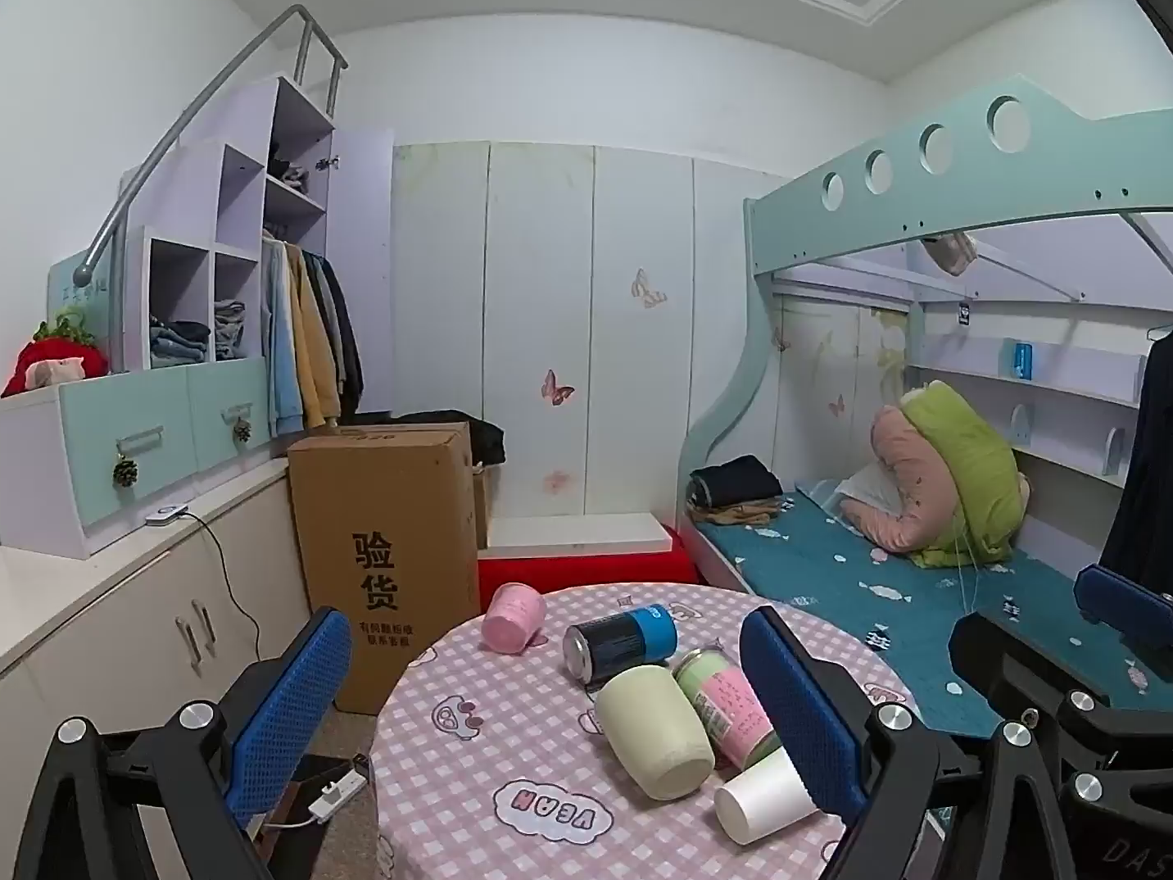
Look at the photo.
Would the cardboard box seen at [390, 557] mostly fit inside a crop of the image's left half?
Yes.

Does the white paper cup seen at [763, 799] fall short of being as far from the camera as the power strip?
Yes.

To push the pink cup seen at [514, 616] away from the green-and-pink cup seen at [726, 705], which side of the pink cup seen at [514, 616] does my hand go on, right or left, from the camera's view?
Right.

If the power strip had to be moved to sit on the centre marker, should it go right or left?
Right.

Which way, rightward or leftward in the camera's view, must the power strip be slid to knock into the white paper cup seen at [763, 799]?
Rightward.

